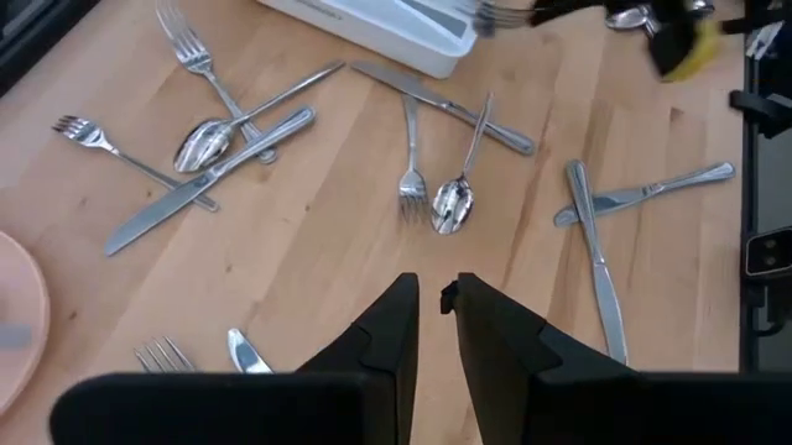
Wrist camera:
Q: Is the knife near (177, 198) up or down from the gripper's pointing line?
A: down
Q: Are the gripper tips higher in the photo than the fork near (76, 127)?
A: no
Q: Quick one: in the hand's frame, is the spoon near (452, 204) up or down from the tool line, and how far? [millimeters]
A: 54 mm down
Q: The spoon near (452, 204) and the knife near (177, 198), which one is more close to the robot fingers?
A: the spoon
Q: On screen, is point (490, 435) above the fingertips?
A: no
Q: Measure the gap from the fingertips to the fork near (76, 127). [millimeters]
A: 400 mm
